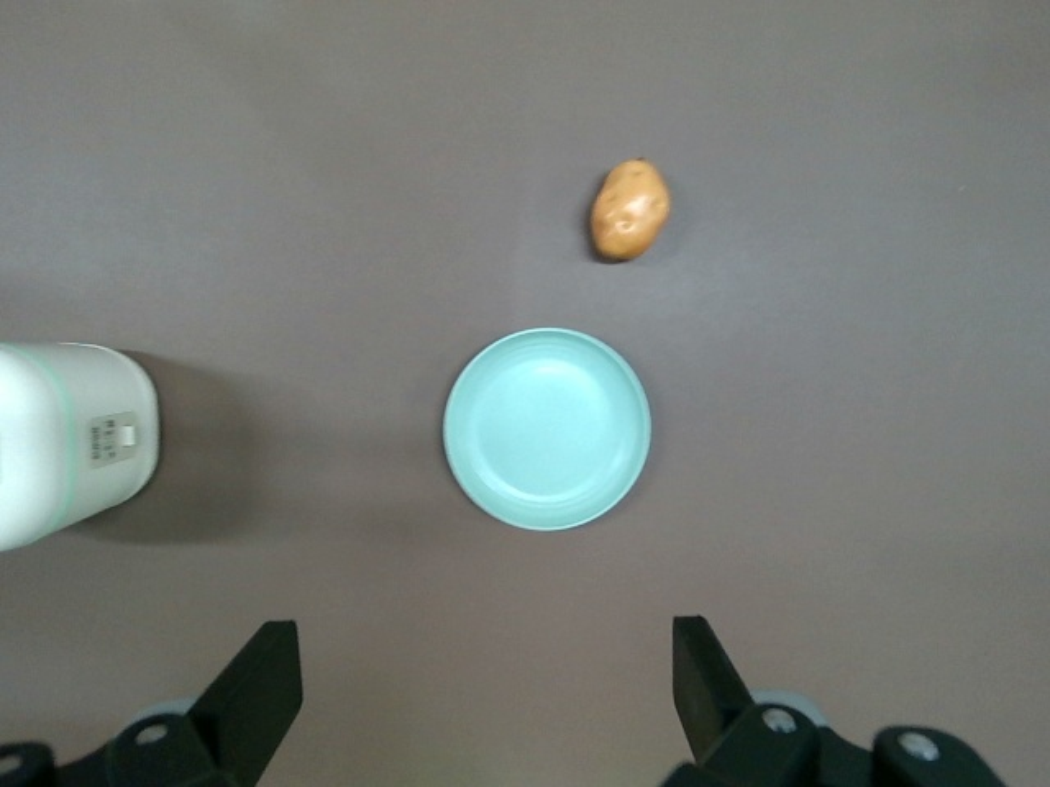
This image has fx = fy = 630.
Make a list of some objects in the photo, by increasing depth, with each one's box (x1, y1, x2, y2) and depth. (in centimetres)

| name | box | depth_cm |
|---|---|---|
| brown potato | [591, 157, 671, 261] | 56.8 |
| turquoise plate | [443, 328, 651, 531] | 63.1 |

